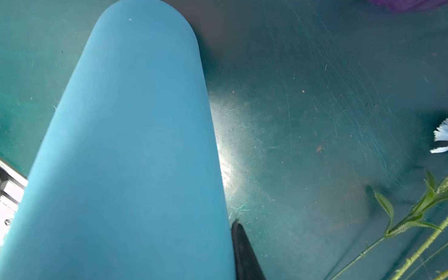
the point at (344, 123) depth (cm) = 24
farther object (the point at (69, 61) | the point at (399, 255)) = point at (399, 255)
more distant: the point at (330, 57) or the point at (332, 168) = point at (332, 168)
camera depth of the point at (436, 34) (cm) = 21
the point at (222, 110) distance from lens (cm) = 24
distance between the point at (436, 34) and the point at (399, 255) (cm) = 24
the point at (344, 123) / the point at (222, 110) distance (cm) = 14
